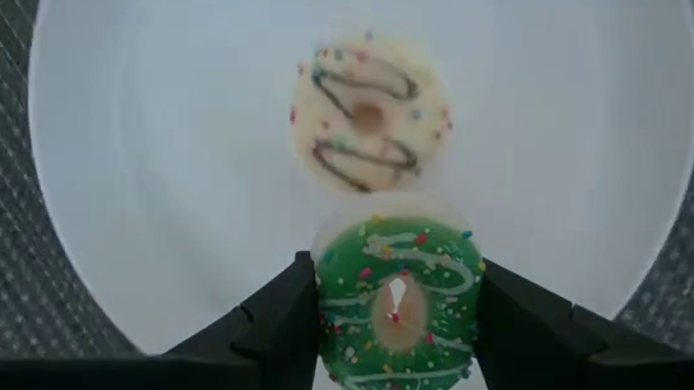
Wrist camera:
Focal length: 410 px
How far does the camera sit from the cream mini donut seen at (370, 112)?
Roughly 119 mm.

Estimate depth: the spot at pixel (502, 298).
I'd estimate 81 mm.

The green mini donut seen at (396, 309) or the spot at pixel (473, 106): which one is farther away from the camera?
The spot at pixel (473, 106) is further away.

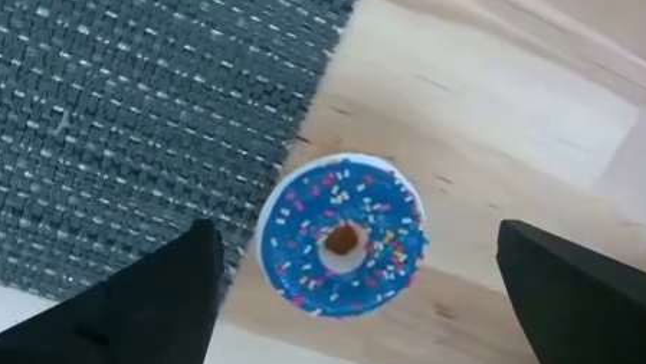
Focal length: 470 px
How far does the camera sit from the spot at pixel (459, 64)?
Roughly 134 mm.

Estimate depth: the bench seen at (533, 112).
I'd estimate 142 mm.

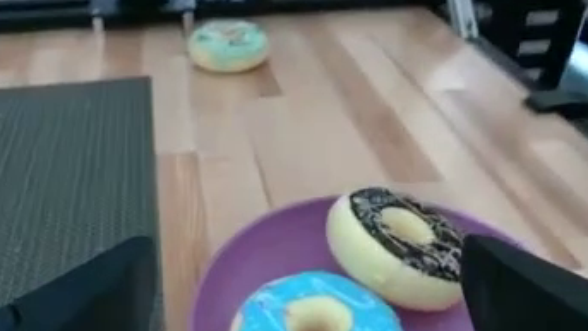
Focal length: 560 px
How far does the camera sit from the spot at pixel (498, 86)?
Roughly 550 mm.

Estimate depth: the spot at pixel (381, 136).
I'd estimate 463 mm.

